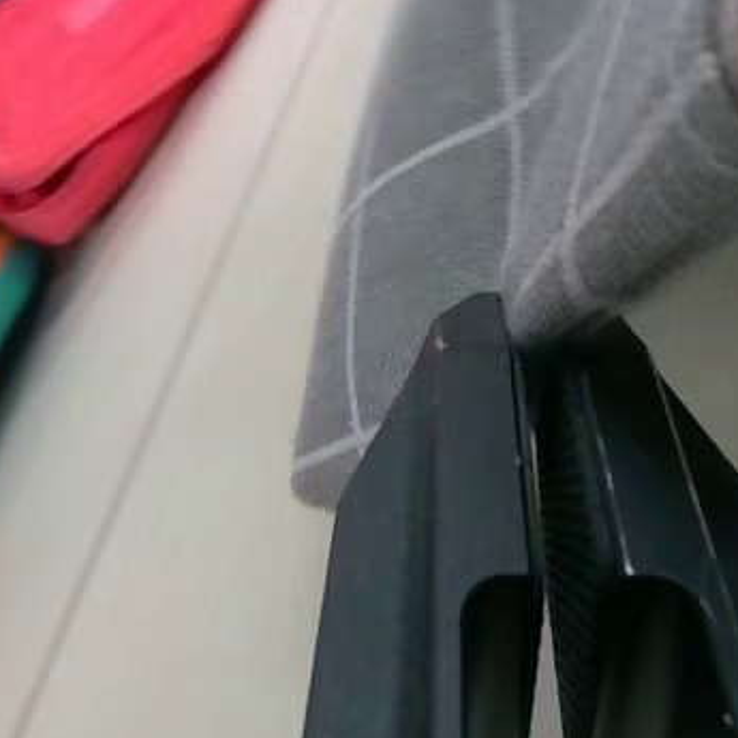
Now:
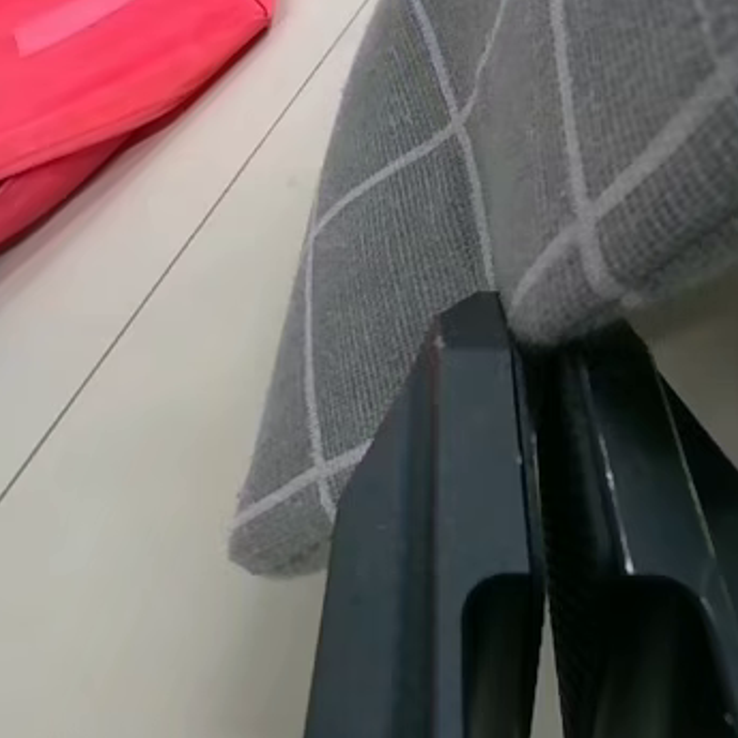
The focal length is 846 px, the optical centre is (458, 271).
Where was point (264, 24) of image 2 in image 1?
out of view
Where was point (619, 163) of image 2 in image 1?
moved
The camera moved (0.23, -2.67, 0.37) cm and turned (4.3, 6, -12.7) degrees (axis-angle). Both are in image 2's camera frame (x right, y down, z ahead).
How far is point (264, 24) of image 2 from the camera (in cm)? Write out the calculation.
In image 1: out of view, so can't triangulate
Depth by eye ≈ 37.2 cm
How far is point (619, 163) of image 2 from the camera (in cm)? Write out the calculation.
In image 1: it moved, so can't triangulate
Depth by eye ≈ 6.9 cm
